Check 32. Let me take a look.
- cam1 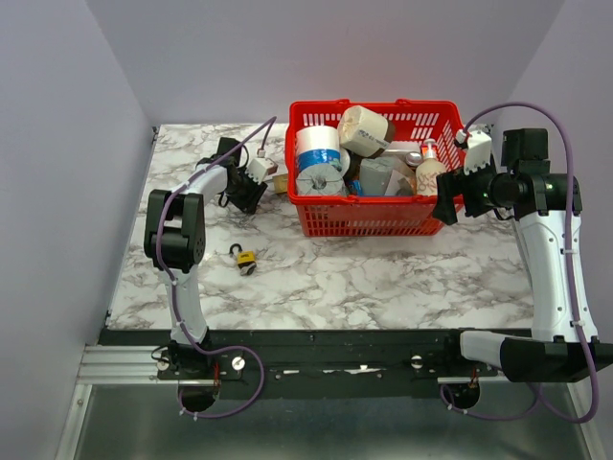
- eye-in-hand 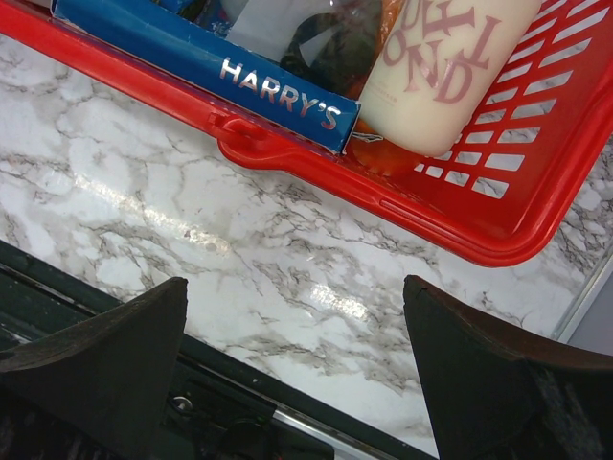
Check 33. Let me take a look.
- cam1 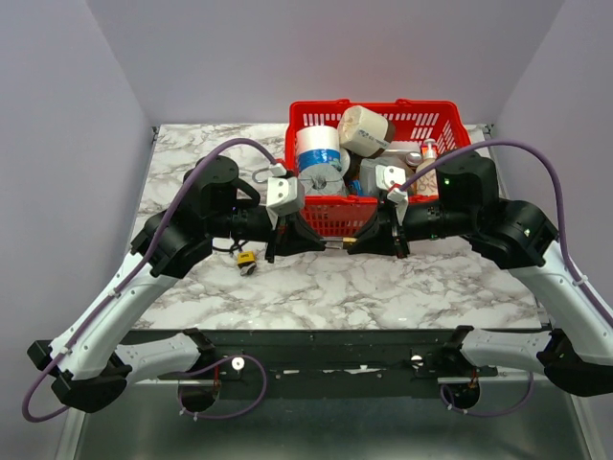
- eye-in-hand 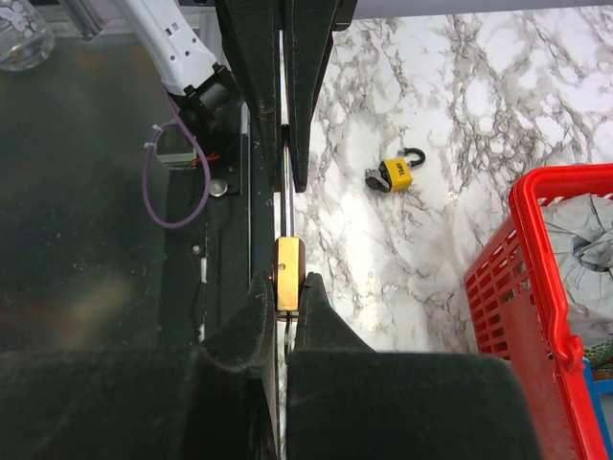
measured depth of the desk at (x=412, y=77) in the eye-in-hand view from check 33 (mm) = 651
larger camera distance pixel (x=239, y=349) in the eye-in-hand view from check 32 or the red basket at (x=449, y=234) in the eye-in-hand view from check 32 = pixel (x=239, y=349) in the eye-in-hand view from check 32
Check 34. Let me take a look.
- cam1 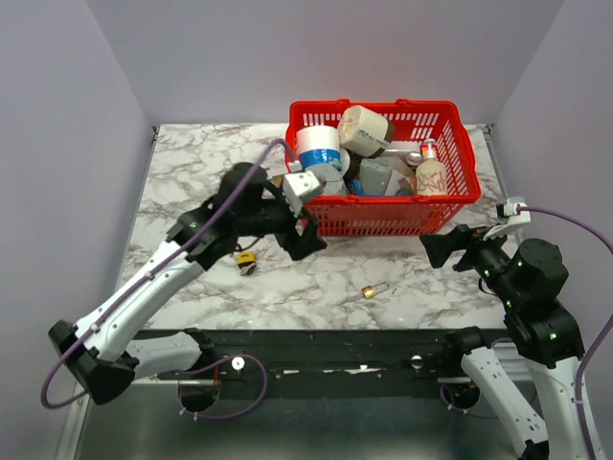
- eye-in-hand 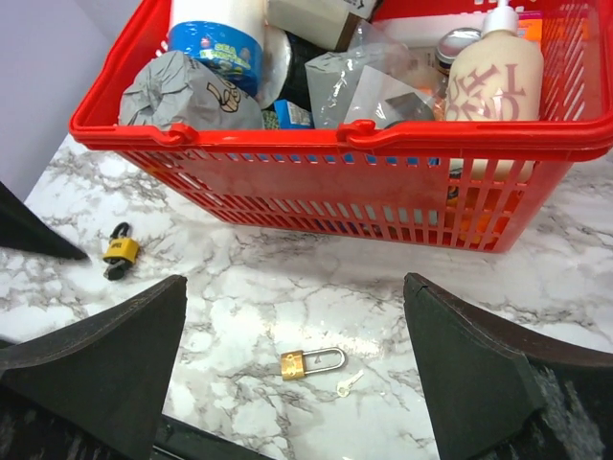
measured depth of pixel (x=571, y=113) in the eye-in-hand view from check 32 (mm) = 172
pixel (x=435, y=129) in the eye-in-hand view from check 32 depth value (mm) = 247
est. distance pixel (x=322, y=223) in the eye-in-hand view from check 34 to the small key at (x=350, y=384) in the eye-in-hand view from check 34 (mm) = 182
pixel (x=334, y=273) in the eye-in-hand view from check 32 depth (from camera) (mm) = 420
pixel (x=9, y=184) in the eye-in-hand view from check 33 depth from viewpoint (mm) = 595
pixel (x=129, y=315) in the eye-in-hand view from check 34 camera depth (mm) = 102
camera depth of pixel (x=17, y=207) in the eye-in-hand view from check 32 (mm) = 431
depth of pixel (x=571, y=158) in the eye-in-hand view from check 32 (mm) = 161
